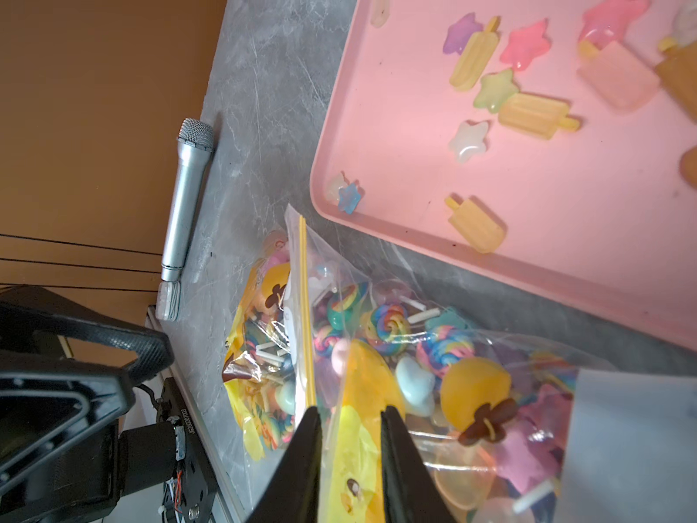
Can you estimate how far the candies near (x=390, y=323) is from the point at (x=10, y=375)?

Roughly 14.5 centimeters.

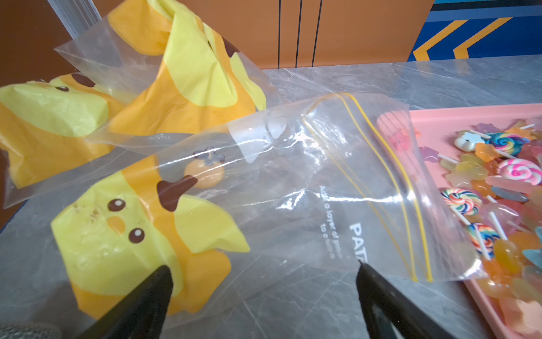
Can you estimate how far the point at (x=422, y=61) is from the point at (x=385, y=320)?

Roughly 46.9 centimeters.

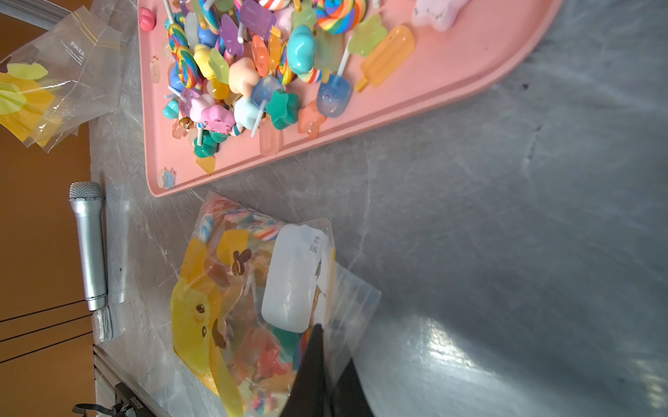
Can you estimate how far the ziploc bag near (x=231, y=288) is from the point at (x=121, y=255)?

Roughly 40.1 centimeters.

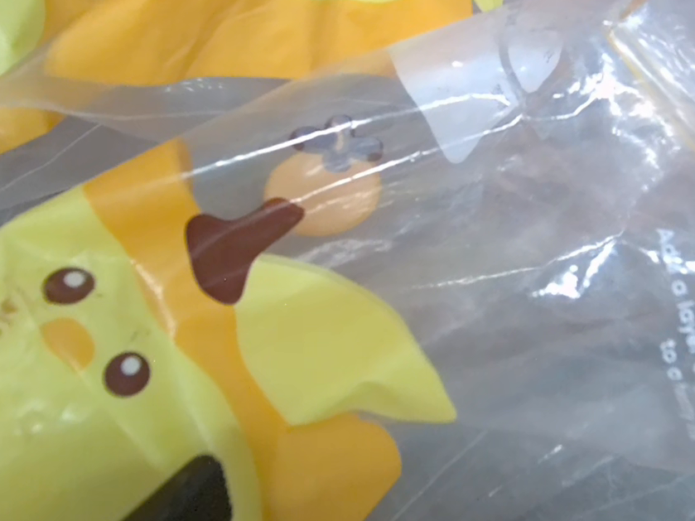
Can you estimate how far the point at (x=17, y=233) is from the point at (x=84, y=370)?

Roughly 2.6 centimeters.

